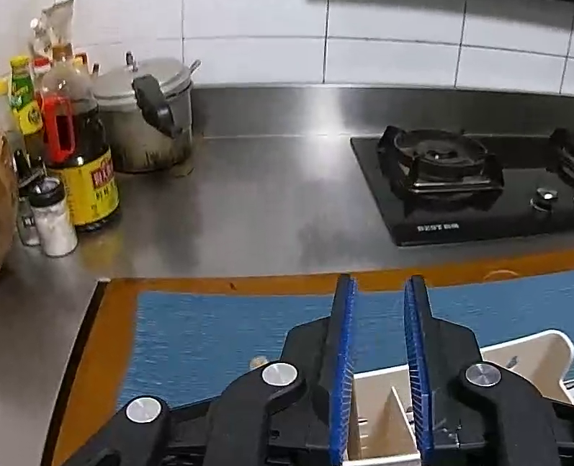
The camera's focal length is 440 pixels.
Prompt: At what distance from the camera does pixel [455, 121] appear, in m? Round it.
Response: I'd estimate 1.02m.

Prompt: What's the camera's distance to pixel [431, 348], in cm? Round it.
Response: About 9cm from the camera.

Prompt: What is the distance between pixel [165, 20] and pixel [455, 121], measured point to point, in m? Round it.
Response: Just about 0.74m.

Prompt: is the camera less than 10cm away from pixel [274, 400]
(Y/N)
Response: Y.

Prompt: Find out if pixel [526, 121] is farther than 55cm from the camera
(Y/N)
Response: Y.

